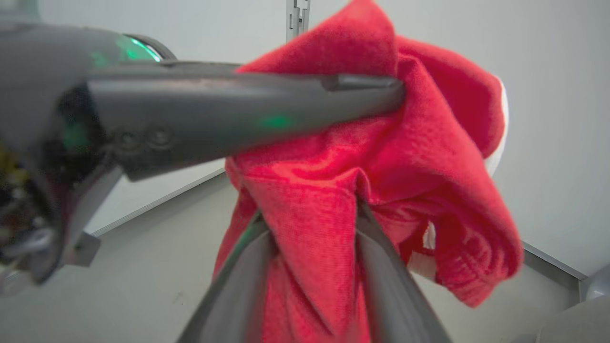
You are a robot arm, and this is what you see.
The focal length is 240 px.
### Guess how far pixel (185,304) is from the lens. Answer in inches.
19.2 inches.

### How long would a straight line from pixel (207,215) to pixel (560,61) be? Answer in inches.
33.8 inches.

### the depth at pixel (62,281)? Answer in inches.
19.2 inches.

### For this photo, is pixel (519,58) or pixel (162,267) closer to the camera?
Pixel (519,58).

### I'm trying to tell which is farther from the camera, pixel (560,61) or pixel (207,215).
Pixel (207,215).

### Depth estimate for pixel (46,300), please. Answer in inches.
17.9 inches.

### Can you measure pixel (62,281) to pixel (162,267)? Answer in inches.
8.2 inches.

